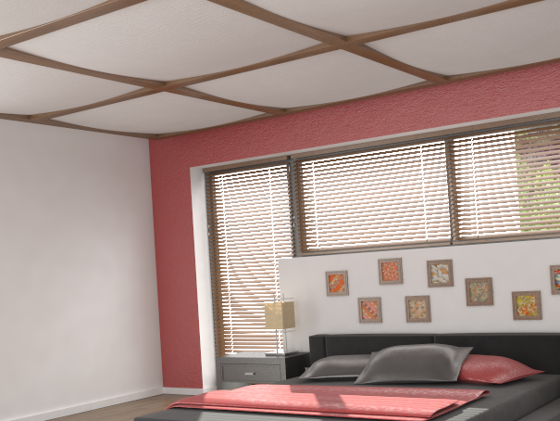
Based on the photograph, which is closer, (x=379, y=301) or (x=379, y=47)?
(x=379, y=47)

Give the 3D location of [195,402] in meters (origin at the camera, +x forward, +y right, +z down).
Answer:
(4.83, -0.50, 1.14)

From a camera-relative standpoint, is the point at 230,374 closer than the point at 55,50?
No

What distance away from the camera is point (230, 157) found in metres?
7.35

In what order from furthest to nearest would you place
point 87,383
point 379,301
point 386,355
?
point 87,383 > point 379,301 > point 386,355

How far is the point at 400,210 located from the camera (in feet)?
21.6

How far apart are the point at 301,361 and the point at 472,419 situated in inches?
101

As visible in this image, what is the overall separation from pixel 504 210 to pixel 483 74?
1027 millimetres

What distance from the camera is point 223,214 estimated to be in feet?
25.0

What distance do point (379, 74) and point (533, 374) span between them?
7.12 ft

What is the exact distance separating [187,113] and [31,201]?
5.06 feet

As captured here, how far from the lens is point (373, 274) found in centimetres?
637

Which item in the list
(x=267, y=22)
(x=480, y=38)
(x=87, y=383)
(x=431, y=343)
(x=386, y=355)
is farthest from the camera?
(x=87, y=383)

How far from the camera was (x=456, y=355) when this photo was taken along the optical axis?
5.30 m

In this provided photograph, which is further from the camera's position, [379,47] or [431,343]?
[431,343]

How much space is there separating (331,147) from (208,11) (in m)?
3.03

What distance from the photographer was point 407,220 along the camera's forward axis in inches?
257

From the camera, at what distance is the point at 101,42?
4.34 m

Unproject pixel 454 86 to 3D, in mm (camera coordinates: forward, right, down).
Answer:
(6148, 1289, -912)

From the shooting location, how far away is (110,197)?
24.4 feet

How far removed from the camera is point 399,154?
659 centimetres

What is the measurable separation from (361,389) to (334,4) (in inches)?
90.6

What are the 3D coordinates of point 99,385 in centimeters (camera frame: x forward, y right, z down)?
(711, -158, 153)
